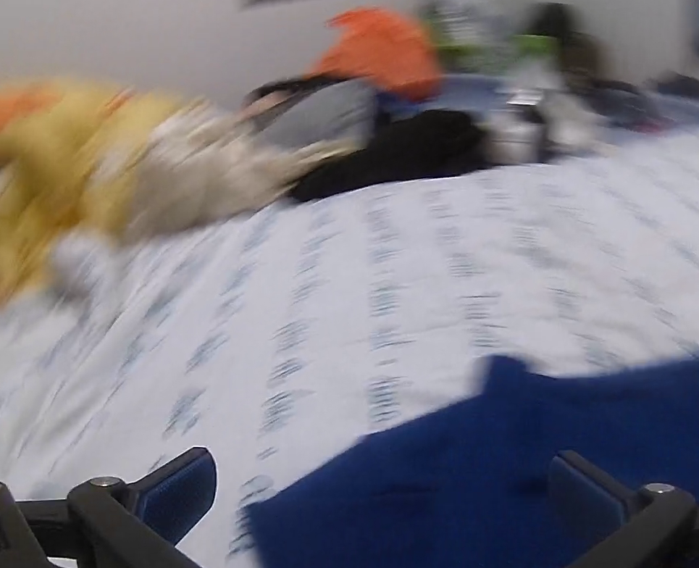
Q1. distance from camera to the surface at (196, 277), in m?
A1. 0.51 meters.

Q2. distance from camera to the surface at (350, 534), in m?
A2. 0.23 meters.

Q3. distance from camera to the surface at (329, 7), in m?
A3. 2.06 meters.

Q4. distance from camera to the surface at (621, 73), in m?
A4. 2.35 meters.

